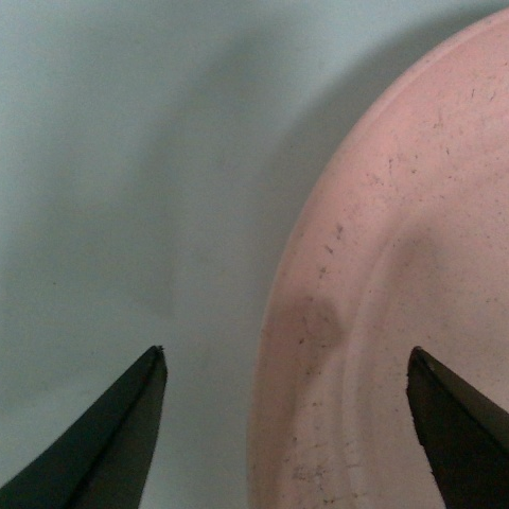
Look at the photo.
Report the distance the pink plate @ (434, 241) lies ahead of the fingertips along the gripper's heading.
[A] 2.2 cm
[B] 1.5 cm
[C] 3.3 cm
[C]

Is the gripper lined up with the pink plate to within 4 cm?
[A] Yes
[B] No
[B]

